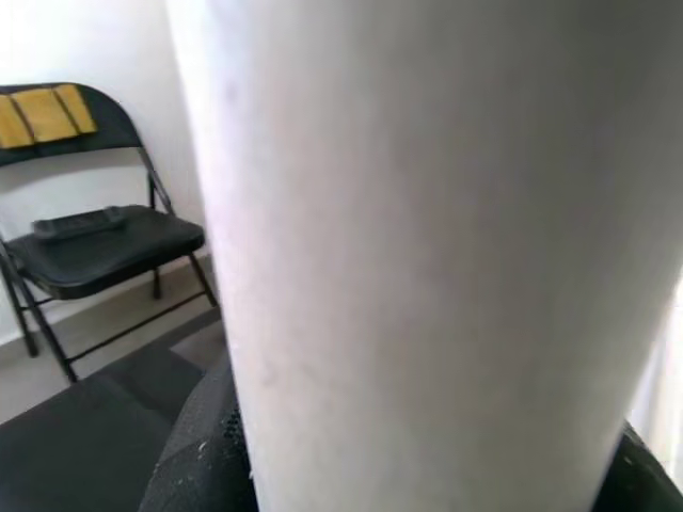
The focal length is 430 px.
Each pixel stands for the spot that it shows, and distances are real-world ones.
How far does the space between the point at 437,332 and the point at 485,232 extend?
0.013m

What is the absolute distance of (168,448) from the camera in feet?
0.196

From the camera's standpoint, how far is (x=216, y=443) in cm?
6.1

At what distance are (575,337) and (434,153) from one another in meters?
0.029

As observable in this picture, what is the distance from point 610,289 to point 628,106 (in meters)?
0.021

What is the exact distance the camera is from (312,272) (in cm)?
4.9

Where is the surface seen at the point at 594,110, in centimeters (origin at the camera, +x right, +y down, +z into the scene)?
(2.5, -1.4, 4.2)

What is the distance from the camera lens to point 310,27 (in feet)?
0.131

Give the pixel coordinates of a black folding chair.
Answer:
(96, 238)

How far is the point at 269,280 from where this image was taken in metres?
0.052

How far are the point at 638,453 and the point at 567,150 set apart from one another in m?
0.049

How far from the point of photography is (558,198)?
0.147 feet

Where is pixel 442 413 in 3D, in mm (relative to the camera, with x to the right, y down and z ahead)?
(13, 20, 54)

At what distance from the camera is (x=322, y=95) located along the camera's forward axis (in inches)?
1.65

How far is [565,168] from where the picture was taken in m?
0.044

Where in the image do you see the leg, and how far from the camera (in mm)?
[428, 245], 47 mm
